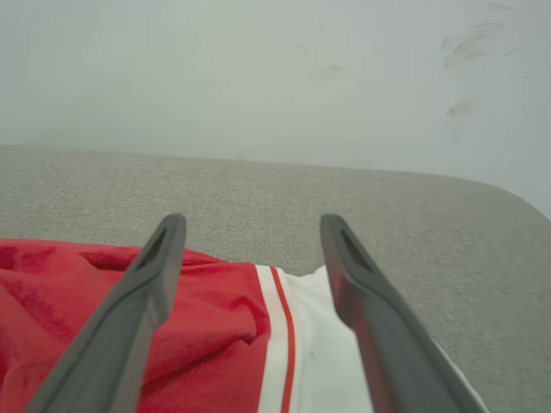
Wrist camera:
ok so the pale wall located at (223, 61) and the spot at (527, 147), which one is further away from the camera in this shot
spot at (527, 147)
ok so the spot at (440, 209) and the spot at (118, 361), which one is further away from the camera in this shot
spot at (440, 209)
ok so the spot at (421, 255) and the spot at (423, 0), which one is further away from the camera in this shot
spot at (423, 0)
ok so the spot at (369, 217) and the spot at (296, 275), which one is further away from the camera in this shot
spot at (369, 217)
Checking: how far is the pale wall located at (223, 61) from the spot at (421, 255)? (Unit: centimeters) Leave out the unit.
39.7
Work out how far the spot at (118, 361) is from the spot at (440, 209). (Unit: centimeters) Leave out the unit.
34.3
